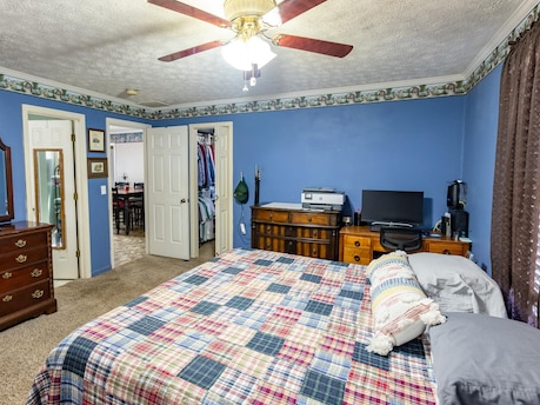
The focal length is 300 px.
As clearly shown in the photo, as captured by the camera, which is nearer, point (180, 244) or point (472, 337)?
point (472, 337)

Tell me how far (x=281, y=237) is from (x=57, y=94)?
10.2 feet

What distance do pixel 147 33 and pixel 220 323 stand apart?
6.27 ft

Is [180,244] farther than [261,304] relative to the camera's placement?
Yes

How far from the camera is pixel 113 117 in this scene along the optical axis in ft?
12.9

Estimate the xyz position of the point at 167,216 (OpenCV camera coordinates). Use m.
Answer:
(-1.62, 0.21, 4.59)

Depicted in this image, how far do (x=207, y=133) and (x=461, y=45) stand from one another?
4.34 m

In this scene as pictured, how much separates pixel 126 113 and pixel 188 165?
1.17m

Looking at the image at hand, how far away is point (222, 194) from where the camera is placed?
4600 millimetres

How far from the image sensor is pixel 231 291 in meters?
1.94

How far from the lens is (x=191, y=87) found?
341 centimetres

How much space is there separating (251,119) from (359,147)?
4.83 feet

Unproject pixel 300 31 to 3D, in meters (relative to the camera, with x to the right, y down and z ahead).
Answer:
(0.19, -1.17, 2.07)

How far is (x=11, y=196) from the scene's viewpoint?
107 inches

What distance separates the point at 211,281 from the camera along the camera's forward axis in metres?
2.06

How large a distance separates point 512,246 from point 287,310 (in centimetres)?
135

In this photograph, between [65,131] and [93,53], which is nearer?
[93,53]

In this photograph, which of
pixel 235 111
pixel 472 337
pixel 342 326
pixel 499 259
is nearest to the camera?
pixel 472 337

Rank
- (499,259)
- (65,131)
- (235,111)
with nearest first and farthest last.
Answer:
(499,259)
(65,131)
(235,111)

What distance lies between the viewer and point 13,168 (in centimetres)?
274

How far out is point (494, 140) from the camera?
2.48 meters

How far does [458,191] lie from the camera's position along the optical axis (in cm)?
328

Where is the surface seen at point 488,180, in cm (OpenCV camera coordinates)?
(167, -18, 263)
